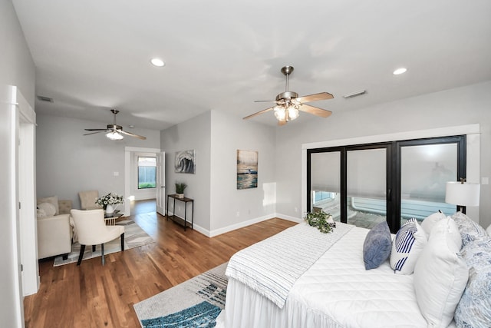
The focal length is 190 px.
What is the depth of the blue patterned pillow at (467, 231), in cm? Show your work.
Edge pixels: (458, 211), (472, 241)
Actual span: about 26.7 cm
Apparent span = sqrt((472 - 458)^2 + (241 - 211)^2) = 33 px
Depth = focal length * actual span / apparent span = 190 * 26.7 / 33 = 153.7 cm
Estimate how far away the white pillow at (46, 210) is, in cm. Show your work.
Edge pixels: (37, 210), (56, 210)
Actual span: about 35.8 cm
Apparent span = 56 - 37 = 19 px
Depth = focal length * actual span / apparent span = 190 * 35.8 / 19 = 358.0 cm
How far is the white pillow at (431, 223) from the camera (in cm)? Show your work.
Edge pixels: (442, 212), (424, 232)
Actual span: about 29.0 cm
Apparent span = sqrt((442 - 424)^2 + (232 - 212)^2) = 27 px
Depth = focal length * actual span / apparent span = 190 * 29.0 / 27 = 204.1 cm
